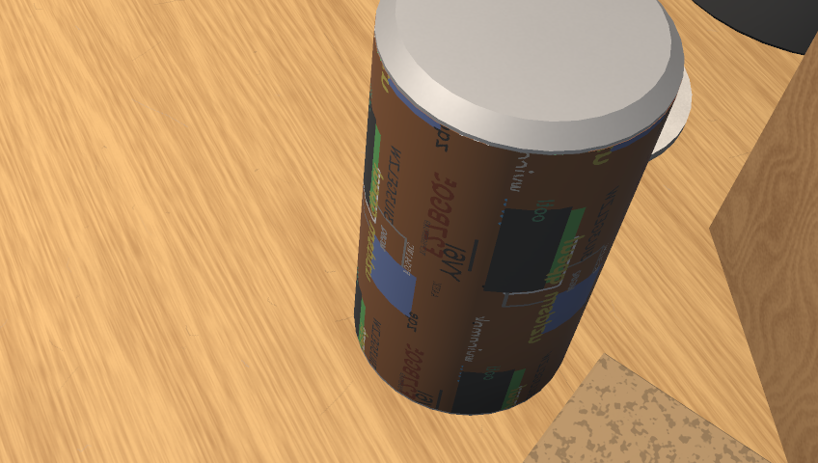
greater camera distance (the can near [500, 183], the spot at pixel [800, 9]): the spot at pixel [800, 9]
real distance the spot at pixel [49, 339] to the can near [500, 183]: 159 millimetres
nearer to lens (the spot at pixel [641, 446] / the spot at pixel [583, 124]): the spot at pixel [583, 124]
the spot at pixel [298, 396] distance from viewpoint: 279 millimetres
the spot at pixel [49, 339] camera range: 284 millimetres
